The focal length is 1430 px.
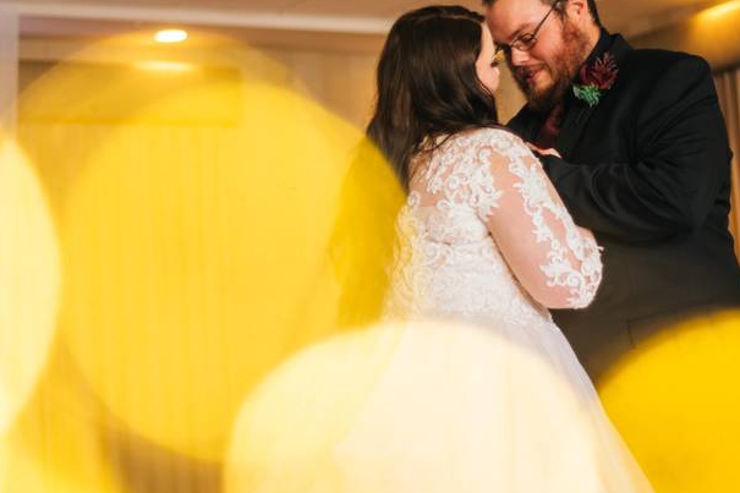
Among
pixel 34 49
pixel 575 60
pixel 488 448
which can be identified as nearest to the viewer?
pixel 488 448

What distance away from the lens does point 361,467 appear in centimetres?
258

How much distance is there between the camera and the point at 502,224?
265 cm

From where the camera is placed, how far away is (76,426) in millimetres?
7961

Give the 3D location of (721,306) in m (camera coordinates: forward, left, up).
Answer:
(3.00, -0.74, -0.13)

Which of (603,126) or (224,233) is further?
(224,233)

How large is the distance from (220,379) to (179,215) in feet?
3.25

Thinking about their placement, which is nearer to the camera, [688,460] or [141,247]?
[688,460]

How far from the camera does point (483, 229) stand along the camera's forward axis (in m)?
2.70

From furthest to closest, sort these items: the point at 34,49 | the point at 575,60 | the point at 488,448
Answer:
the point at 34,49 > the point at 575,60 > the point at 488,448

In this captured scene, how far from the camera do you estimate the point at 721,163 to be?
2.92 meters

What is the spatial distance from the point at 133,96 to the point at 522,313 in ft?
19.1

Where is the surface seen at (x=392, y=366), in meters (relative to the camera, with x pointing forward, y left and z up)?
(2.71, -0.04, -0.23)

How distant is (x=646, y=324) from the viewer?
2984 millimetres

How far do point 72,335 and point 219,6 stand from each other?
2037mm

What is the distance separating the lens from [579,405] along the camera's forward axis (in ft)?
8.92

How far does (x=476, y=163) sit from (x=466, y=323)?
1.01 feet

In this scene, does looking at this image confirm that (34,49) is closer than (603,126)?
No

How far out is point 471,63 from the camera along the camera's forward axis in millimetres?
2706

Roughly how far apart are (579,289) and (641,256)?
380mm

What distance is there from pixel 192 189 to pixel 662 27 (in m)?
2.87

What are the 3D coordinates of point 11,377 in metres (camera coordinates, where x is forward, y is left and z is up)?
(6.73, 1.67, -0.61)

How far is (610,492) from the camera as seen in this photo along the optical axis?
104 inches
